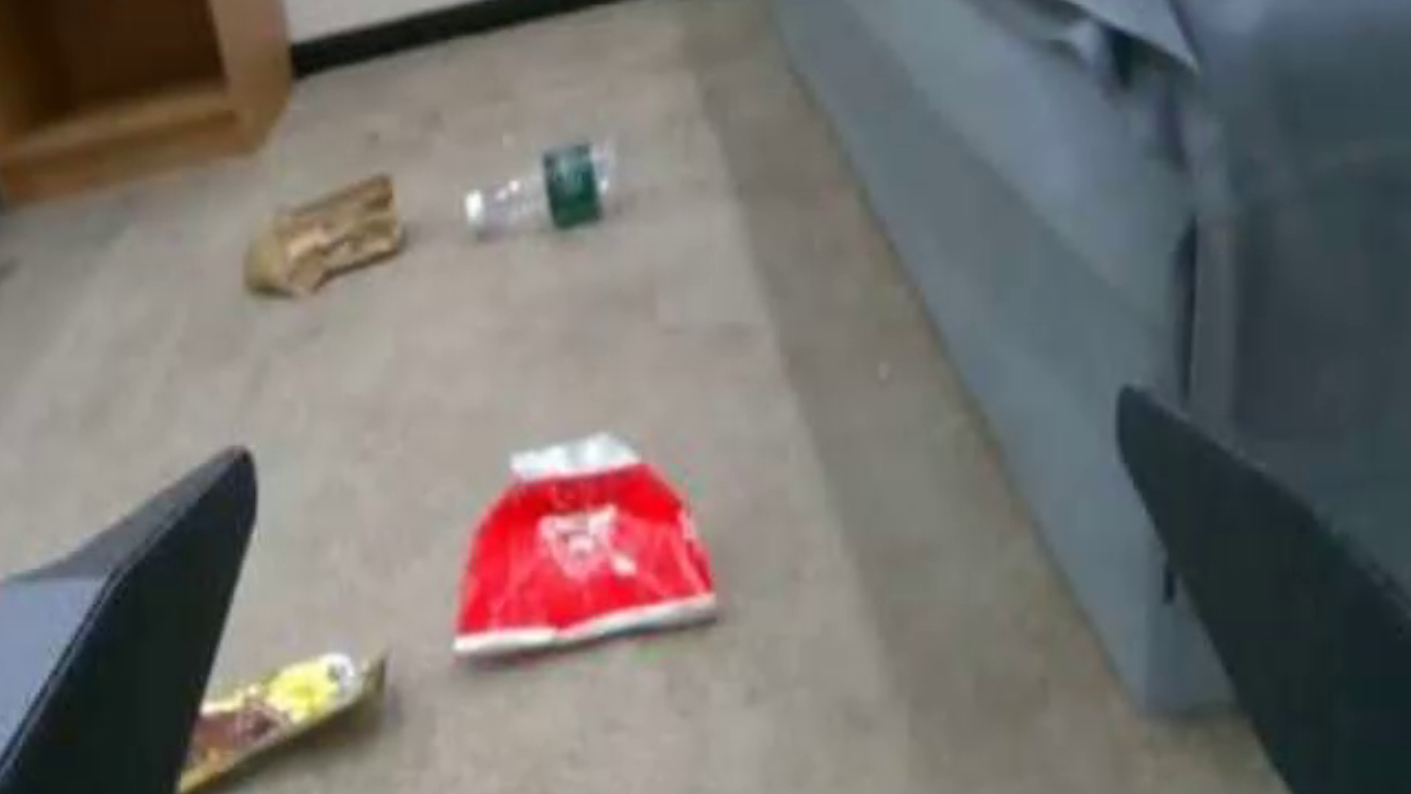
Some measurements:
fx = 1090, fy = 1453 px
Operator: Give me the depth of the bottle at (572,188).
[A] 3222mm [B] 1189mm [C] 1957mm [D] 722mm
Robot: B
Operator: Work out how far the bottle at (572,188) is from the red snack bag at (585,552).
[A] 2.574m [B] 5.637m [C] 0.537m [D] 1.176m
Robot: C
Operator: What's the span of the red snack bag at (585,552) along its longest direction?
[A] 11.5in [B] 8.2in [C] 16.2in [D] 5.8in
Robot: D
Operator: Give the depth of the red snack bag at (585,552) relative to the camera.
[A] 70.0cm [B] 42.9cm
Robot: A
